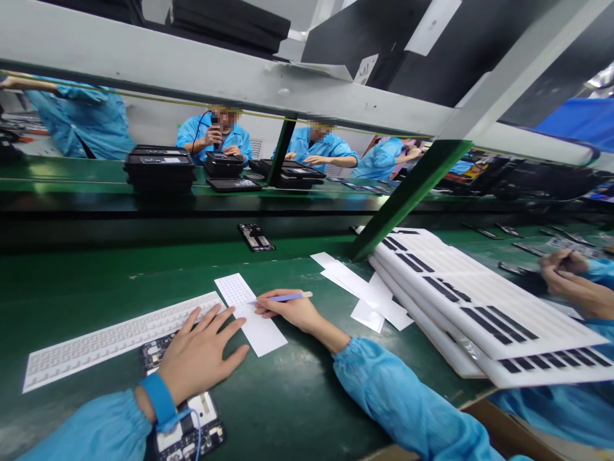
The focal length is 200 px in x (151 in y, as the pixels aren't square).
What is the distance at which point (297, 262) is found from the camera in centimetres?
55.8

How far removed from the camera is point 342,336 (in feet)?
1.140

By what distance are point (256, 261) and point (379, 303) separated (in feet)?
1.018

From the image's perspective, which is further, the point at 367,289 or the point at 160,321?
the point at 367,289

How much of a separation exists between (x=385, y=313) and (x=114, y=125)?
1.600 m

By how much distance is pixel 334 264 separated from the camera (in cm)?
59.5

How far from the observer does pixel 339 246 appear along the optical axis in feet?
2.279

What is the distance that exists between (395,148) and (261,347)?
7.075ft

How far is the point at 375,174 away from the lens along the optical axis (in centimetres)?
205.3

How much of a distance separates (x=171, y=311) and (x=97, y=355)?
0.118m

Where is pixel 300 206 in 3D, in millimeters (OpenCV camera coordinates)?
(-50, -208, 1338)

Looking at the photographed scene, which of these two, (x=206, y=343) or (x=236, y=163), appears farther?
(x=236, y=163)

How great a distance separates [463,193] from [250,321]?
229.0 centimetres

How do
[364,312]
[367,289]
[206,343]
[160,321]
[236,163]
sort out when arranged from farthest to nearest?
[236,163] > [367,289] > [364,312] > [160,321] > [206,343]

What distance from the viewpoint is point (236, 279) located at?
426mm

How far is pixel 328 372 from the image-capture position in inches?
13.58

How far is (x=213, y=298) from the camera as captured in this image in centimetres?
37.0

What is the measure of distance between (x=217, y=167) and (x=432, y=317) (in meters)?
1.061

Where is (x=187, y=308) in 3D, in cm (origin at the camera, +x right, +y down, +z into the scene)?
(-22.0, 19.3, 33.2)

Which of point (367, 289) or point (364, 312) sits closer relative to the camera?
point (364, 312)

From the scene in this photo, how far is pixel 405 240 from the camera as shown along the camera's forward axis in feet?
2.224

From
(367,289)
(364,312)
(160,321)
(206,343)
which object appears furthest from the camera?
(367,289)

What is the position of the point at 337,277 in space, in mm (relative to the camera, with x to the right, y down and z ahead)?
(73, 160, 552)
